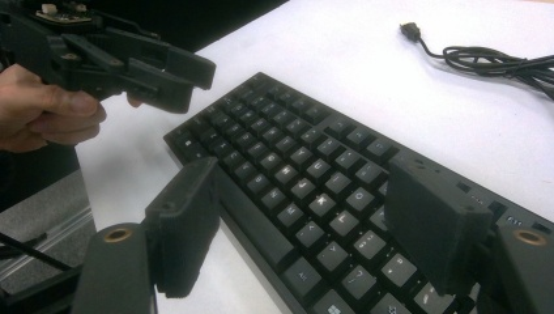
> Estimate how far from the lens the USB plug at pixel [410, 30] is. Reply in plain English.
32.0 centimetres.
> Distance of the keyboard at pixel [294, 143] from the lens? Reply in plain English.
Roughly 22.4 centimetres from the viewpoint.
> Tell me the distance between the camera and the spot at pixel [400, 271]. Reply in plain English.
Close to 14.4 centimetres.
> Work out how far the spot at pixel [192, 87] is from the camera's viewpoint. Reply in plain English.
Roughly 18.6 centimetres from the viewpoint.
